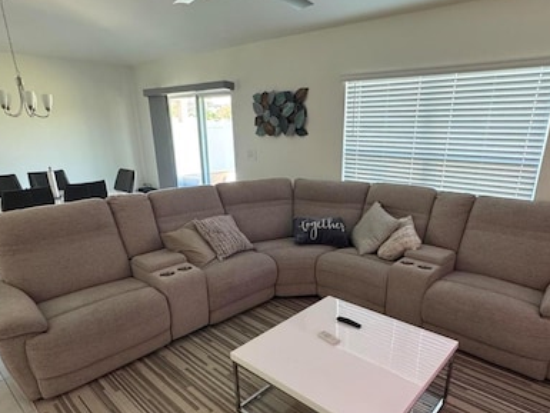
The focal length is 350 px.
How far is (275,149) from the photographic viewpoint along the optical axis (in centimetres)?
440

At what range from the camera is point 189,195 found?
3.23 meters

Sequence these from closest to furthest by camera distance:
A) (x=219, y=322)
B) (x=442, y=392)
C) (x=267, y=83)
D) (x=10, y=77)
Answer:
1. (x=442, y=392)
2. (x=219, y=322)
3. (x=267, y=83)
4. (x=10, y=77)

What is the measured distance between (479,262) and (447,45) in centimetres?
178

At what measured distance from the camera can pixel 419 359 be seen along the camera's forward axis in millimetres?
1579

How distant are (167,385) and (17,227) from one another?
4.58 ft

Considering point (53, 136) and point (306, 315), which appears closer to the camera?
point (306, 315)

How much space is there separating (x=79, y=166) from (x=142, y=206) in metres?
3.63

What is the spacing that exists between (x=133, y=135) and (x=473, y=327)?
6.13 meters

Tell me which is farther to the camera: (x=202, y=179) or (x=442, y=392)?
(x=202, y=179)

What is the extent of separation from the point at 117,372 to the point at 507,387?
2.45 m

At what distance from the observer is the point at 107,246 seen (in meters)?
2.67

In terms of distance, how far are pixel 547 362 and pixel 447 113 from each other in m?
2.08

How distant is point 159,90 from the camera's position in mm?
5722

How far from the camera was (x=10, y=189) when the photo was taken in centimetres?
432

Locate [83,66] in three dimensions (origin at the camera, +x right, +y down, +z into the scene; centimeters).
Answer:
(-285, -201, 584)

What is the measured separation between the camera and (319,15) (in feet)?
10.8

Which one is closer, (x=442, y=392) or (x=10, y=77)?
(x=442, y=392)

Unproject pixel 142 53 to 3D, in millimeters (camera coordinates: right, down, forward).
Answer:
(-1791, -2011, 5285)

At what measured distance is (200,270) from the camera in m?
2.63

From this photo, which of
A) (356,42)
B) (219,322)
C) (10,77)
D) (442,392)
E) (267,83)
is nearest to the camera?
(442,392)

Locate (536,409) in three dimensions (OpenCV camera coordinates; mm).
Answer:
(1472, 1147, 1704)

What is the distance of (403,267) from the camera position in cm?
250
